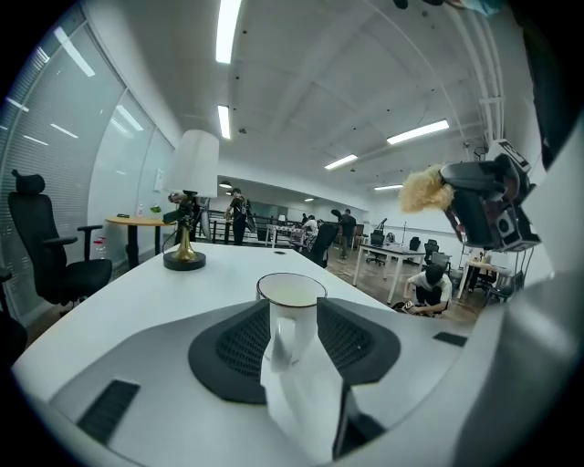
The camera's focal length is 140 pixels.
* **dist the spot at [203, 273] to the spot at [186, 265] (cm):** 5
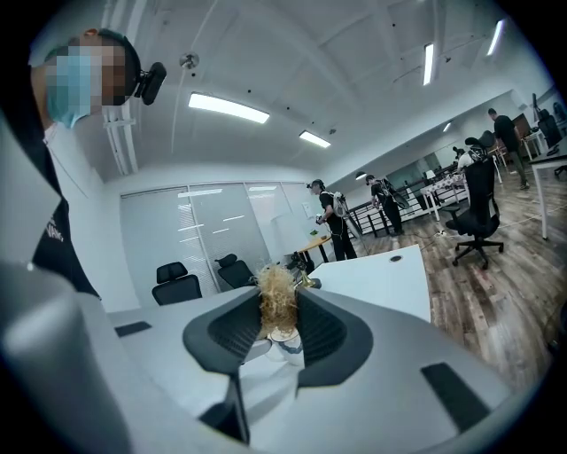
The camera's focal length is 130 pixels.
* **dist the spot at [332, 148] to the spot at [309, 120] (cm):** 149
